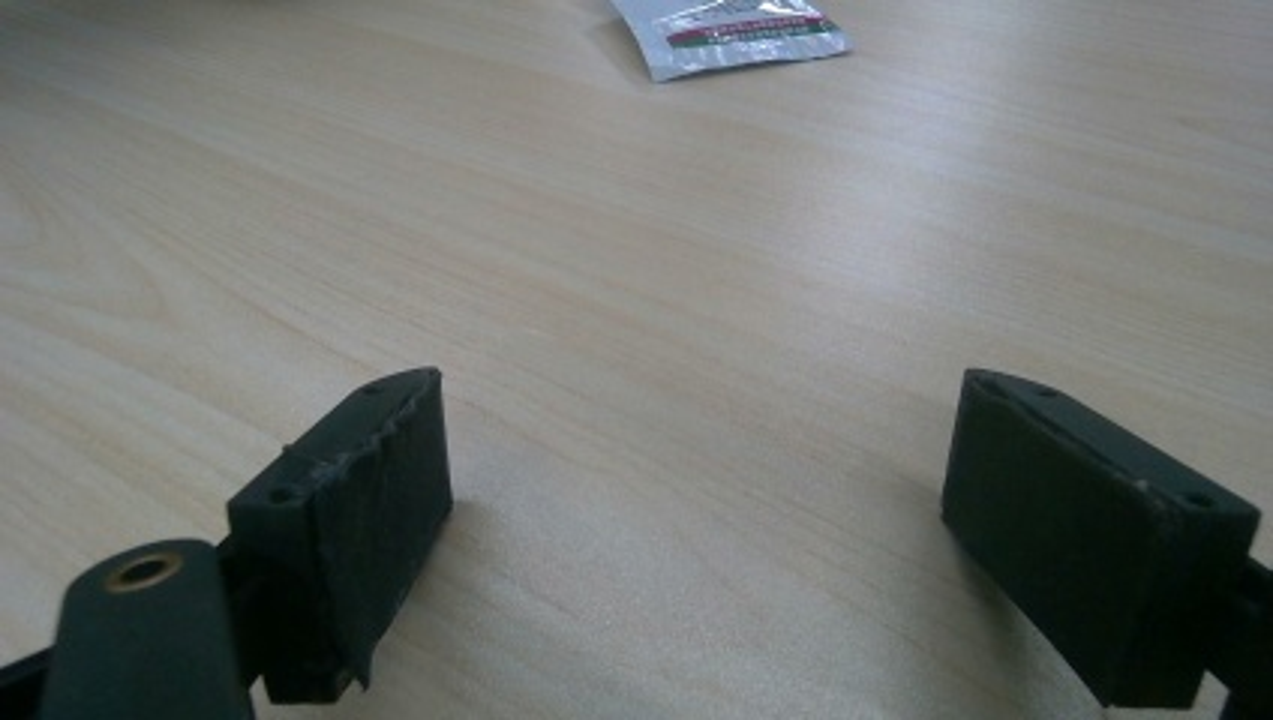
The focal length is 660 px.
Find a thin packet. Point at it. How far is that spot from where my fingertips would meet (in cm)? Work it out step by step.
Where the fingertips would meet: at (687, 397), depth ≈ 11.2 cm
Thin packet: at (701, 37), depth ≈ 20.6 cm
Ahead = object depth - fingertip depth = 20.6 - 11.2 = 9.4 cm
Right of the fingertips ≈ 1.2 cm
Down from the fingertips ≈ -10.9 cm
Distance = √(ahead² + right² + down²) = √(9.4² + 1.2² + (-10.9)²) = 14.4 cm
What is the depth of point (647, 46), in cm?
20.3
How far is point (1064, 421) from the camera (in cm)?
7.0
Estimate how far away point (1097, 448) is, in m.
0.065
